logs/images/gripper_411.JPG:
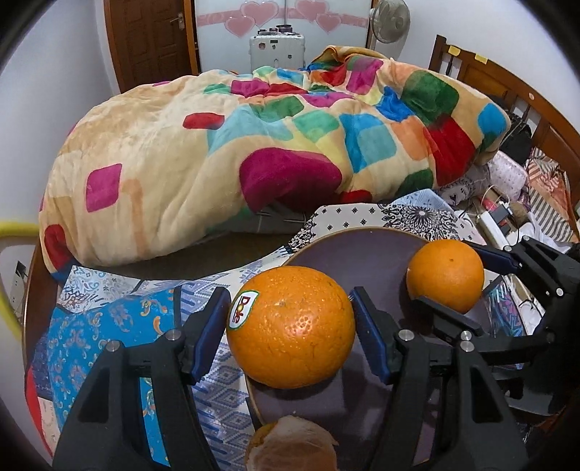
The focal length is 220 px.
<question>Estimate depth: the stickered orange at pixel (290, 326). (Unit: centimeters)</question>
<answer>9 cm</answer>
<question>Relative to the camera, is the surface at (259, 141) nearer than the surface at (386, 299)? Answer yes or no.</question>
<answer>no</answer>
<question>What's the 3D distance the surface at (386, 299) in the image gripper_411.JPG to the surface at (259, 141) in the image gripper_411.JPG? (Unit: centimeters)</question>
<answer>25 cm</answer>
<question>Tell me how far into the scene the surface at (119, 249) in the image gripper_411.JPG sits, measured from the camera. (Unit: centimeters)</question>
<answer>28 cm</answer>
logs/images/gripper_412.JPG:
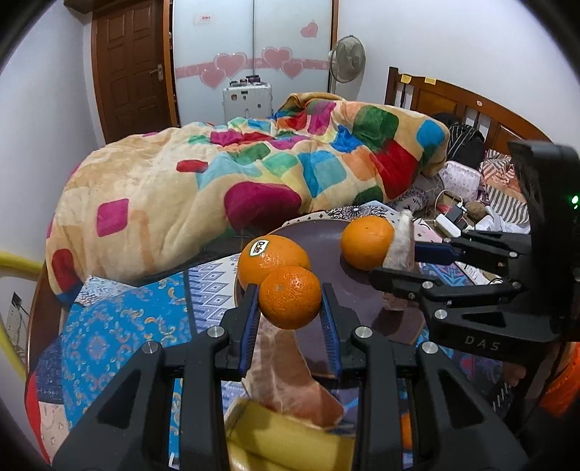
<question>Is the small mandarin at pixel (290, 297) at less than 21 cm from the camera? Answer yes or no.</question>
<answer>yes</answer>
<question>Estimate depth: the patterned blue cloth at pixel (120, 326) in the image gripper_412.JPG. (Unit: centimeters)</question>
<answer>18 cm</answer>
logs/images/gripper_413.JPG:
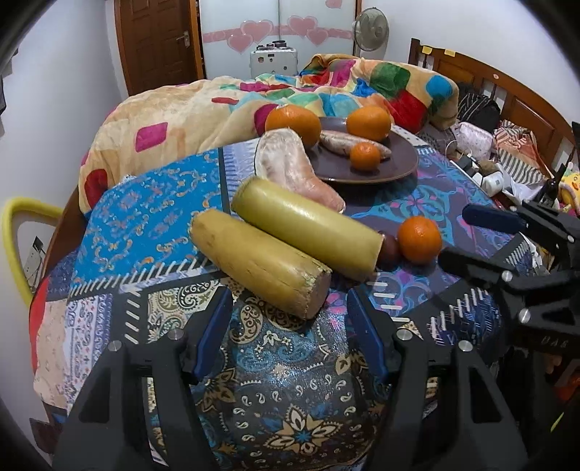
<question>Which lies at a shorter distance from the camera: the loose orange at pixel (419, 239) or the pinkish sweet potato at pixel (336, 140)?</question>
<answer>the loose orange</answer>
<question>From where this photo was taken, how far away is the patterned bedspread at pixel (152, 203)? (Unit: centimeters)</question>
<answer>22 cm</answer>
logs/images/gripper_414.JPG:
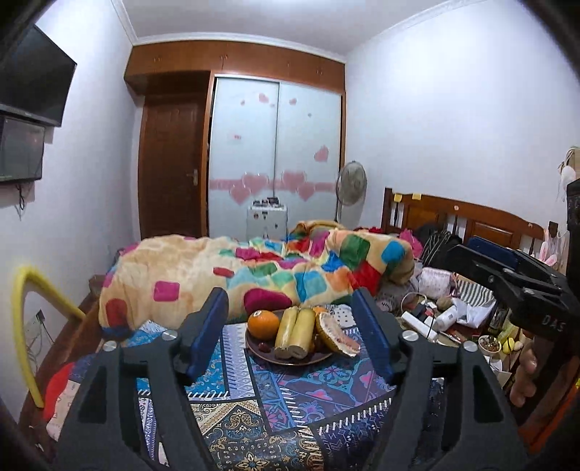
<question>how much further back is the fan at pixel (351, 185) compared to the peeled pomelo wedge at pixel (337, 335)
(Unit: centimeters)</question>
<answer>161 cm</answer>
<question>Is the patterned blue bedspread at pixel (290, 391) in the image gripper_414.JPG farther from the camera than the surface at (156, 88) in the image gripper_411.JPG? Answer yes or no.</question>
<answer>no</answer>
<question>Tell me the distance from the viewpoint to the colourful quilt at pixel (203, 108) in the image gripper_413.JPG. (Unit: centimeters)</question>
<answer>48 cm</answer>
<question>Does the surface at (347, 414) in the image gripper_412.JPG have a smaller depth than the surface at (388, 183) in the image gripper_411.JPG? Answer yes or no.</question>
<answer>yes</answer>
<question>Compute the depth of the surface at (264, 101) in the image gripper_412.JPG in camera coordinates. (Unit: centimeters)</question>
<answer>142 cm</answer>
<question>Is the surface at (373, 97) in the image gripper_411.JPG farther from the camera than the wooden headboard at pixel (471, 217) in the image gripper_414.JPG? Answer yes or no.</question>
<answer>no</answer>
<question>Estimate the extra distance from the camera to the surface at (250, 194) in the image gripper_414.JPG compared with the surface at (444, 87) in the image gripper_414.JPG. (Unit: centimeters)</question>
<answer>118 cm</answer>
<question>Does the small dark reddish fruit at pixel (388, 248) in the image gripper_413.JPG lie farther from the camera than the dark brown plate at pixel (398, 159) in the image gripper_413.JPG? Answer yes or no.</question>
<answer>no</answer>
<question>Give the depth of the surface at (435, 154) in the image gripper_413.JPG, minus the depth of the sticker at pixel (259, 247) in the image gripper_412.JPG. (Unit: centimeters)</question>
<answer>9 cm</answer>
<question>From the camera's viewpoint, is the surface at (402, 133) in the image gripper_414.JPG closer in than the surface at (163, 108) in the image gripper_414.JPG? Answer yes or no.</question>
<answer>yes</answer>
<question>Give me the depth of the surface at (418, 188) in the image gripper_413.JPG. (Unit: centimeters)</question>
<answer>22 cm</answer>
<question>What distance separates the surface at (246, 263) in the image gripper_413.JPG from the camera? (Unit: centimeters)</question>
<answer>13 cm</answer>
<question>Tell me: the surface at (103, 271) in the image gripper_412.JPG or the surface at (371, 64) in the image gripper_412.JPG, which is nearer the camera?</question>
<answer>the surface at (103, 271) in the image gripper_412.JPG</answer>
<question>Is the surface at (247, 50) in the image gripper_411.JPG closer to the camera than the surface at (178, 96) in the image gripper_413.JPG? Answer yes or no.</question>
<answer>no</answer>
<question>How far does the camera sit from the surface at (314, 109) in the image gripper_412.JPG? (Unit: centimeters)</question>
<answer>82 cm</answer>
